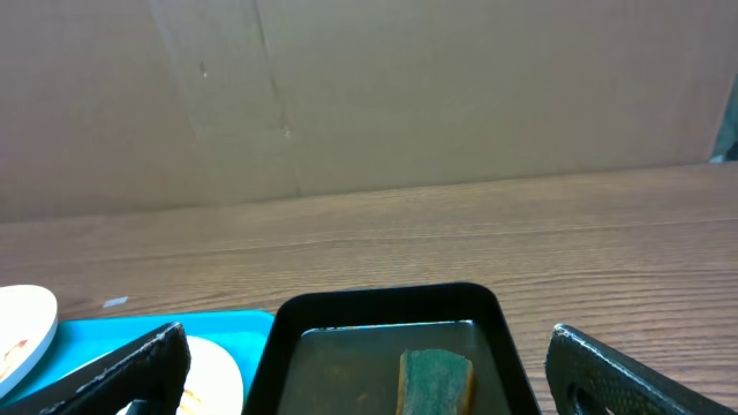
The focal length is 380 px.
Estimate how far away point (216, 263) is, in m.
0.492
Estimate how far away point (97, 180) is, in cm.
66.4
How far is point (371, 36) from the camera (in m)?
0.526
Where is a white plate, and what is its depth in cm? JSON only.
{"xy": [27, 300], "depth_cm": 39.6}
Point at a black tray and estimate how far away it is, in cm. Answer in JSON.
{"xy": [344, 332], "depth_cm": 34.5}
